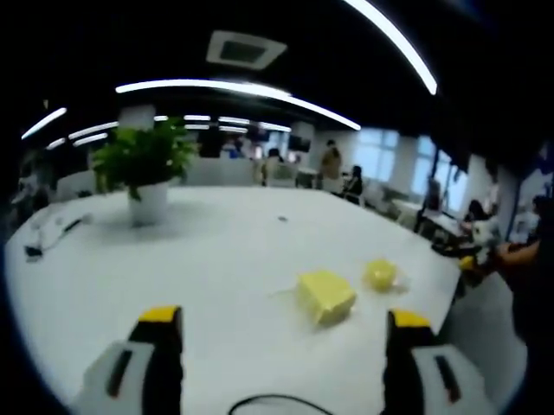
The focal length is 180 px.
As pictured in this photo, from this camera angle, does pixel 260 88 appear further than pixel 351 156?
No

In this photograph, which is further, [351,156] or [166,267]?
[351,156]

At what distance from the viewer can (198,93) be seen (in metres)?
3.410

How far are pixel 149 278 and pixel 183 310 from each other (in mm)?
109

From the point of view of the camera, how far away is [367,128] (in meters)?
4.377

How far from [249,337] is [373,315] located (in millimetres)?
221

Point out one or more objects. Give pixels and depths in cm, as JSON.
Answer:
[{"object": "white counter", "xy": [216, 260], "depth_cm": 36.2}, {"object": "plant", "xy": [145, 172], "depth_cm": 37.0}, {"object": "round block", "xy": [382, 275], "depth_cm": 34.4}, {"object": "square block", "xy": [325, 296], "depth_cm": 26.0}]

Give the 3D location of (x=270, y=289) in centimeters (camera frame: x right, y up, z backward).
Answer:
(-2.7, -11.8, -31.5)

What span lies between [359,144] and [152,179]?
5478mm

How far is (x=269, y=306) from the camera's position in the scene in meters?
0.275

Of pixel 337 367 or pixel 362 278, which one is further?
pixel 362 278

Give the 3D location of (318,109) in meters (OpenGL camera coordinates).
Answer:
(0.828, 2.900, -3.845)

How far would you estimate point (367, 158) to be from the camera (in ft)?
14.775

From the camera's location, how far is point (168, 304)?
222mm

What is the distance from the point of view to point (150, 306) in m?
0.204

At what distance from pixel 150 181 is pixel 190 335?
0.423 meters

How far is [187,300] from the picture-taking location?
0.798 ft

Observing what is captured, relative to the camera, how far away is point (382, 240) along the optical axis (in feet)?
2.066
